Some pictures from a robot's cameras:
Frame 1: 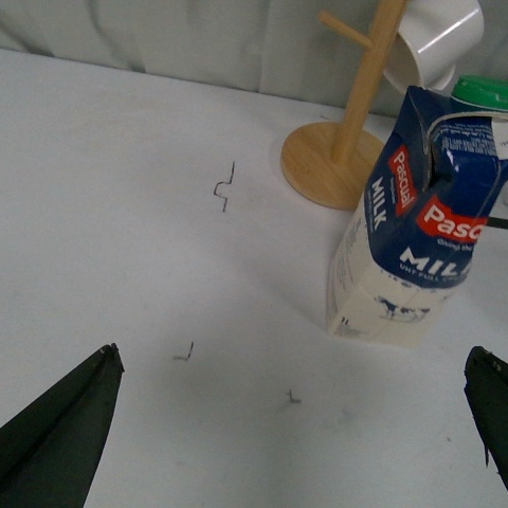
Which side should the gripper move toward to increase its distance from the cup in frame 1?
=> Left
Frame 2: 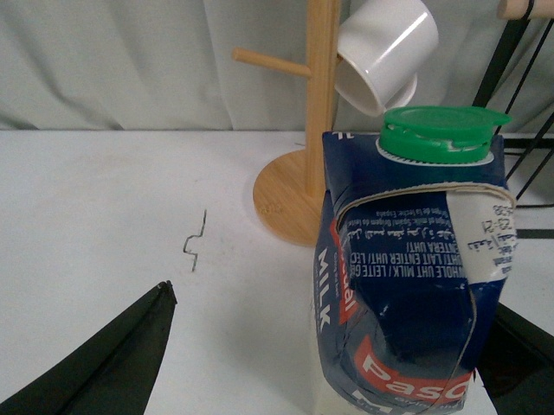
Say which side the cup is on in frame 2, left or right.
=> Right
